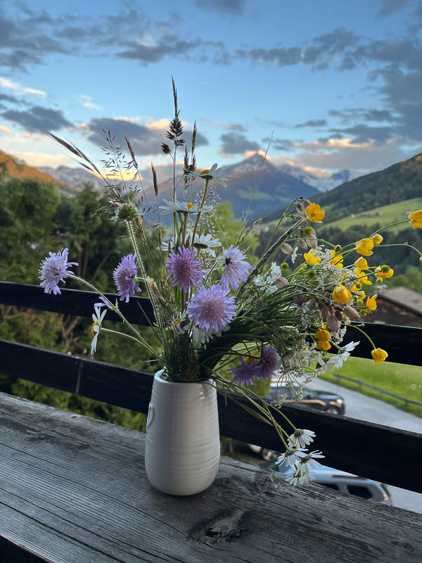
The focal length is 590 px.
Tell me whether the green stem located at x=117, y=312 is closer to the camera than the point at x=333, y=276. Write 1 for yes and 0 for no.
0
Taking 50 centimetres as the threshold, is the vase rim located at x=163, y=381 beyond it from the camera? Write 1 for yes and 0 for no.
1
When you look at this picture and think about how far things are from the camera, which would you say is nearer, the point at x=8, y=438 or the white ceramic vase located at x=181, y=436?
the white ceramic vase located at x=181, y=436
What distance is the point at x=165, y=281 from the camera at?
67.4 centimetres
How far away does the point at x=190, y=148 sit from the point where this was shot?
69.3 centimetres
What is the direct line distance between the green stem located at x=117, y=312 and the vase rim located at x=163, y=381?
11.0 centimetres
